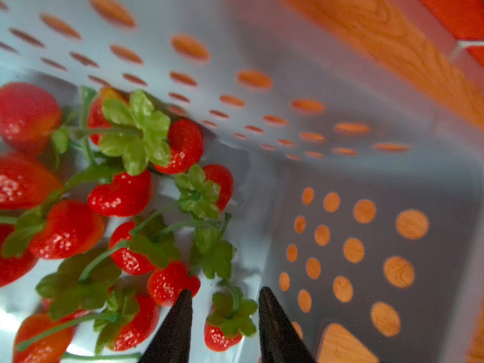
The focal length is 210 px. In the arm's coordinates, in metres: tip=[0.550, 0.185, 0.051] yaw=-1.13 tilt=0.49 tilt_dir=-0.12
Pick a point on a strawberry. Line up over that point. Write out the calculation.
Strawberry: at (220, 339)
Going straight down, the gripper lands at: (220, 282)
Gap right in the image ≈ -0.002 m
Gap up in the image ≈ -0.027 m
Image right, in the arm's axes = (cos(yaw), sin(yaw)) = (cos(-1.13), sin(-1.13)) = (0.427, -0.904)
Image up, in the arm's axes = (-sin(yaw), cos(yaw)) = (0.904, 0.427)
Move = gap right × image right + gap up × image up = -0.002 × (0.427, -0.904) + (-0.027) × (0.904, 0.427) = (-0.025, -0.010) m
Goal = tip + move = (0.550, 0.185) + (-0.025, -0.010) = (0.525, 0.175) m
Distance to move = √((-0.025)² + (-0.010)²) = 0.027 m
Lined up to begin with (within 0.02 m)? 0.027 ≥ 0.02, so no
